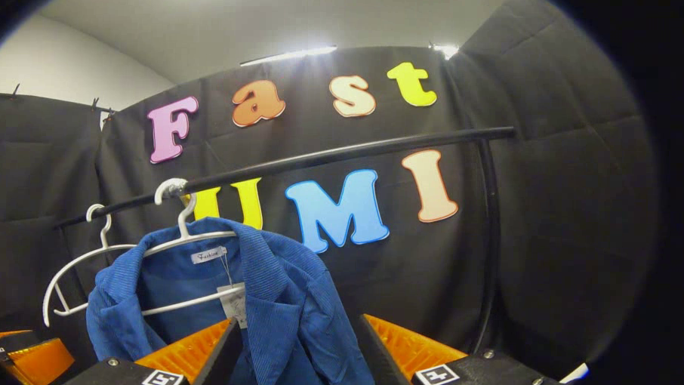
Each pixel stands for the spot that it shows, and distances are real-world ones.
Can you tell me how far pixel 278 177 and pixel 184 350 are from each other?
0.854 meters

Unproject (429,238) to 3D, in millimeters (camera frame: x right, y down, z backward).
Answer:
(340, 189, -871)

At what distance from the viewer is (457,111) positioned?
3.059ft

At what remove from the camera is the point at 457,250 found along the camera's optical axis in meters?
0.856

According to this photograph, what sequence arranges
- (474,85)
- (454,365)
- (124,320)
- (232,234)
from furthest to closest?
1. (474,85)
2. (232,234)
3. (124,320)
4. (454,365)

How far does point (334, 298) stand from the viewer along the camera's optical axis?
14.17 inches

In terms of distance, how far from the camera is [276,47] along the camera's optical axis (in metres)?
2.233

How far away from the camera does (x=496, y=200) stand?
0.254m

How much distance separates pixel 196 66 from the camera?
6.920 ft

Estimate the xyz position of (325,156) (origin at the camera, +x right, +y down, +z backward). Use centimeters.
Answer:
(-1.9, -4.7, -27.5)

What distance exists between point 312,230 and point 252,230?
56.6 cm

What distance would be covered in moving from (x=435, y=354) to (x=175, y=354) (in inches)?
4.97

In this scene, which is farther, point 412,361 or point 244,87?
point 244,87

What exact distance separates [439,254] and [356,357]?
0.615 m

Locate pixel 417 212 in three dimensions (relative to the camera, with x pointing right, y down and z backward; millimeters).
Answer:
(291, 81, -886)

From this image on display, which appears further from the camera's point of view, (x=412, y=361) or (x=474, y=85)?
(x=474, y=85)

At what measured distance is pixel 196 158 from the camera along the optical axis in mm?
882

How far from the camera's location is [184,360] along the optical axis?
0.218ft

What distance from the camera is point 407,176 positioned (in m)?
0.904

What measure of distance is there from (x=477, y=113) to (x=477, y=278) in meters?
0.765

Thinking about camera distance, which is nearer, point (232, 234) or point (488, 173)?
point (488, 173)

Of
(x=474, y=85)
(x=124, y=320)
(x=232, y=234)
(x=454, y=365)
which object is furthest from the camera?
(x=474, y=85)

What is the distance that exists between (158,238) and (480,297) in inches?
44.24
